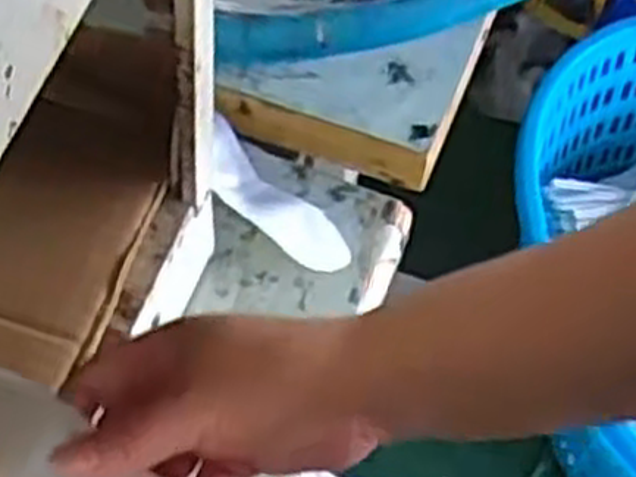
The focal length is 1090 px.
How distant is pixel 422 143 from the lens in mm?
655

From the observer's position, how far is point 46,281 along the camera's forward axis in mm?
514

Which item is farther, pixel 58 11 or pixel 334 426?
pixel 334 426

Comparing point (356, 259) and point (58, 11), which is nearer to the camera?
point (58, 11)

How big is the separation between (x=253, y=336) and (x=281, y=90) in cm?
29.4

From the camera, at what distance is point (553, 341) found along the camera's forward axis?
1.283ft

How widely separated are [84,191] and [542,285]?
0.826 ft

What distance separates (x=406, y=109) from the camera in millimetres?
672

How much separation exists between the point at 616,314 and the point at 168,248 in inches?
9.46

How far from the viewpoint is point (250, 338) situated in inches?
15.42

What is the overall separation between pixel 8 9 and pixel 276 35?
0.843ft

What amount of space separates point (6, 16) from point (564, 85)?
3.683ft

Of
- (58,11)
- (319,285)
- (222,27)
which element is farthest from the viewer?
(319,285)

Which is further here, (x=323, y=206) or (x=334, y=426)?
(x=323, y=206)

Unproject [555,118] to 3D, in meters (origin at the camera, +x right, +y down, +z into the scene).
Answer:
(0.287, -0.144, 1.347)

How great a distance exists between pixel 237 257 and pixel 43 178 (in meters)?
0.13

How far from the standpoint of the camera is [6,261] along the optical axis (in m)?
0.52

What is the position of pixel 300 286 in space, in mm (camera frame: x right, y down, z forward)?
(-10, 28, 632)

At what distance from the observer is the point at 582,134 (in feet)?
4.58

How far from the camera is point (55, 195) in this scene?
0.54m

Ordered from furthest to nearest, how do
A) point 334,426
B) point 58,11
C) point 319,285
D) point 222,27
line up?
point 319,285 > point 222,27 > point 334,426 > point 58,11

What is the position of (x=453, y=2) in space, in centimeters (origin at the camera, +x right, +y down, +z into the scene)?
(6.4, -11.1, 52.9)

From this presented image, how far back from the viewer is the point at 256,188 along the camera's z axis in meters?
0.66
